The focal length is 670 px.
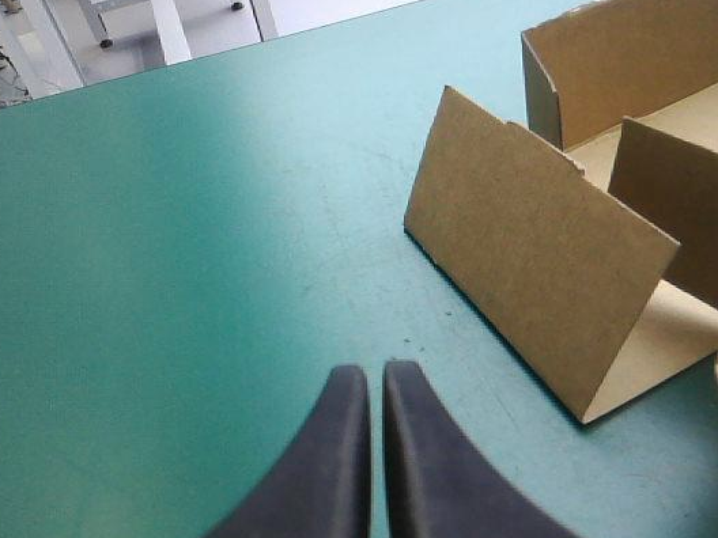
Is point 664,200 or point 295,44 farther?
point 295,44

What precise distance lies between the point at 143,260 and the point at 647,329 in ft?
1.091

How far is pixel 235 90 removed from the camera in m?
0.642

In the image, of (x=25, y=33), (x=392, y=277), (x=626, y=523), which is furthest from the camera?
(x=25, y=33)

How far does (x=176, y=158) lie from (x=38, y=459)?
0.914 feet

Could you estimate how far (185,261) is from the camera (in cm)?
47.4

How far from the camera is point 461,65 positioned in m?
0.613

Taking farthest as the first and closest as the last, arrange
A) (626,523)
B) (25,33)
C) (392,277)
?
(25,33) > (392,277) > (626,523)

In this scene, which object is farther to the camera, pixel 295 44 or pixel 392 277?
pixel 295 44

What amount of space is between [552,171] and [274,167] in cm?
26.8

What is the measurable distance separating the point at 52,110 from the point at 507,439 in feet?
1.804

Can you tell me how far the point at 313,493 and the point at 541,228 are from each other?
0.286 meters

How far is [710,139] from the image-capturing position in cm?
46.0

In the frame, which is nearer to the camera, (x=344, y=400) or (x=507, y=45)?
(x=344, y=400)

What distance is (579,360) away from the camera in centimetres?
33.3

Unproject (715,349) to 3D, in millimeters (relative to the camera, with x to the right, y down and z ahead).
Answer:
(186, 42, 355)

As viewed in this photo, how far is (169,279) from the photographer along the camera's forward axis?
46.2 cm

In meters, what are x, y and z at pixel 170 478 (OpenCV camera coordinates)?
(-0.097, 0.108, 0.355)

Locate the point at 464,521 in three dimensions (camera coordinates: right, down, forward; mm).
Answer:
(11, 26, 71)

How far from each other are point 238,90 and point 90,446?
0.379 metres

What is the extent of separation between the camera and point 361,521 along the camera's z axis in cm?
9.6

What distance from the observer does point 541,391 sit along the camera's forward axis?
35.6cm

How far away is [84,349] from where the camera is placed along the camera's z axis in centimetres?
42.7
